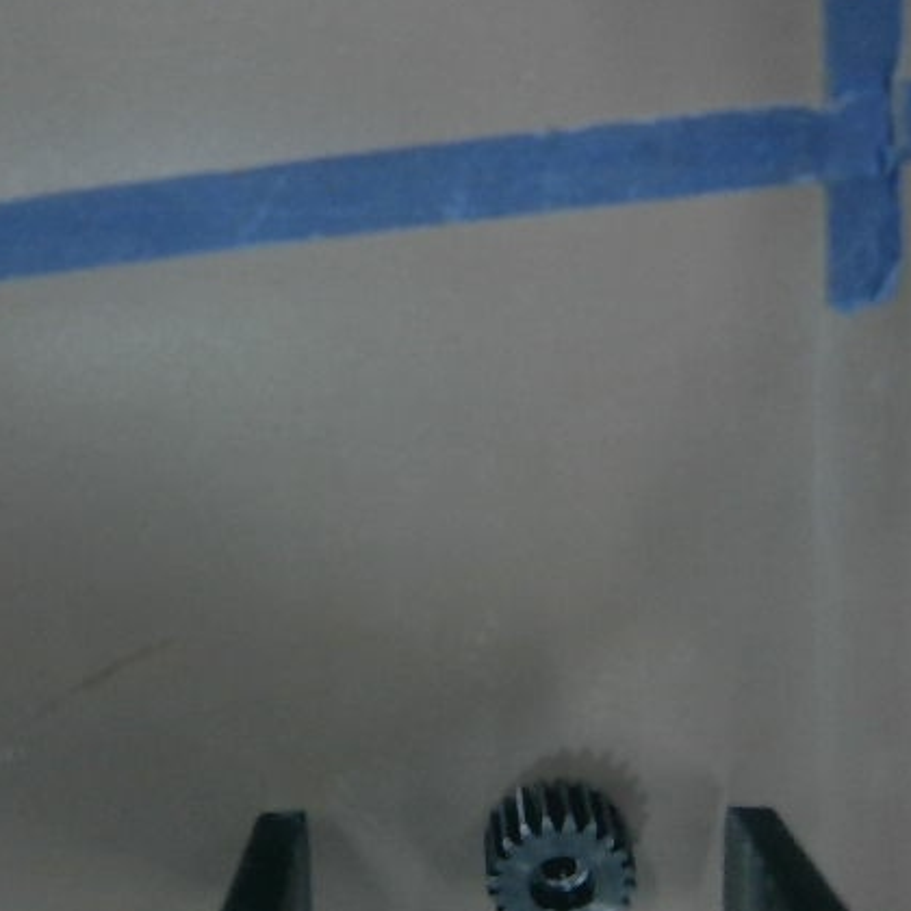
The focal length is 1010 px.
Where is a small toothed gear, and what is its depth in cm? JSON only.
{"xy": [562, 870], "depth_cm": 14.9}
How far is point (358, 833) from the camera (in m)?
0.155
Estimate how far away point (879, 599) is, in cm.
14.4
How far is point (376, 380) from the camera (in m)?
0.137
